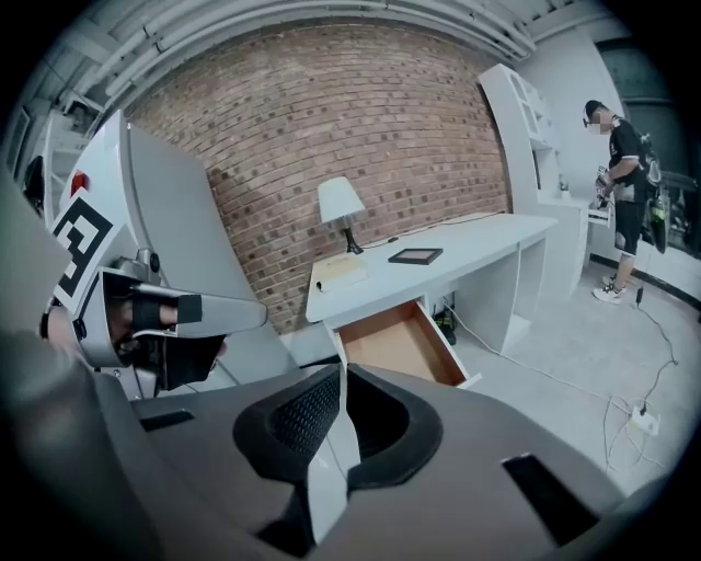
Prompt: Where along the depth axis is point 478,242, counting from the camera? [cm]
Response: 50.2 centimeters

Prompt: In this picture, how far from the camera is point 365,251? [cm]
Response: 82.3 centimeters

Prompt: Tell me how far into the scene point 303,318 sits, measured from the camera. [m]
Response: 1.041 meters

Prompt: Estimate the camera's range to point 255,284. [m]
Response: 0.912 meters

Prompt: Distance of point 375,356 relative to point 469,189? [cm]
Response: 131.3 centimeters

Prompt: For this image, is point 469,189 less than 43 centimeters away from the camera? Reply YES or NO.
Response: NO

